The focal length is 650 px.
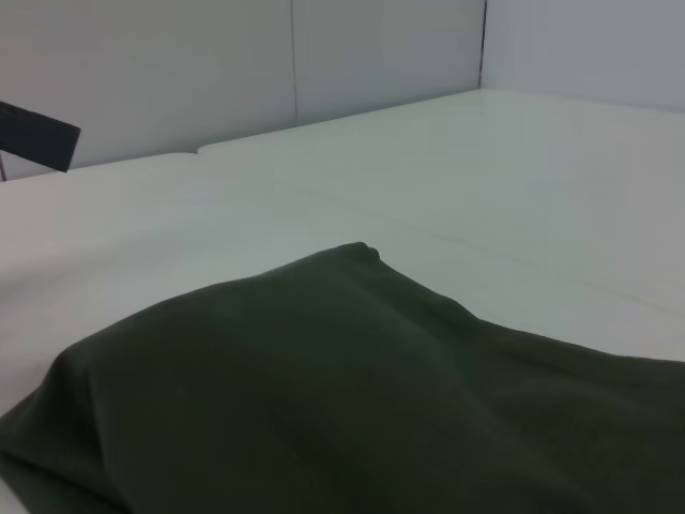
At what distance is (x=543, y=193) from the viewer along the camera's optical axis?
616 millimetres

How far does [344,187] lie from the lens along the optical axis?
25.59 inches

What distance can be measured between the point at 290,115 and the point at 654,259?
58.1 cm

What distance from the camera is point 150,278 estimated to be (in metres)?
0.457

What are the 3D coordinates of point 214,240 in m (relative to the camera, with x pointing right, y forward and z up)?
(-0.108, 0.524, 0.015)

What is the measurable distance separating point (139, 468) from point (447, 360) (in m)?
0.158

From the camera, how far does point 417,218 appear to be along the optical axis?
1.840 ft

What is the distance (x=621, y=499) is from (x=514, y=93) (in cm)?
94.6

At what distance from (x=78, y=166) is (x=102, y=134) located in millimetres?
46

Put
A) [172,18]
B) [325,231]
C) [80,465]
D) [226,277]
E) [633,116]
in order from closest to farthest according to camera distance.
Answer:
[80,465] < [226,277] < [325,231] < [172,18] < [633,116]

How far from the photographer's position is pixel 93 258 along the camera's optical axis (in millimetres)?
495

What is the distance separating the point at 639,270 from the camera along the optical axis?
0.451m

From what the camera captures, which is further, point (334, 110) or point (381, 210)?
point (334, 110)

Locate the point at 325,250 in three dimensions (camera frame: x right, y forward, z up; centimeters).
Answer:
(-1.8, 49.8, 0.7)

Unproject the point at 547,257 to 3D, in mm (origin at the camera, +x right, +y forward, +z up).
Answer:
(146, 477, 1)

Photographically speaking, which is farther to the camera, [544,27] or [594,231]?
[544,27]

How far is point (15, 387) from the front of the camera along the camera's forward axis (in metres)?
0.337

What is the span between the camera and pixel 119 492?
261mm

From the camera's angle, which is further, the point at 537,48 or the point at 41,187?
the point at 537,48

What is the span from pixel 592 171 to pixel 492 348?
1.295 feet

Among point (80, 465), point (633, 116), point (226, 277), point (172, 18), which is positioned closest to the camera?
point (80, 465)

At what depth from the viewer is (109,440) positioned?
281 millimetres

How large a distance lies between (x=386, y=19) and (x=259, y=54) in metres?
0.231
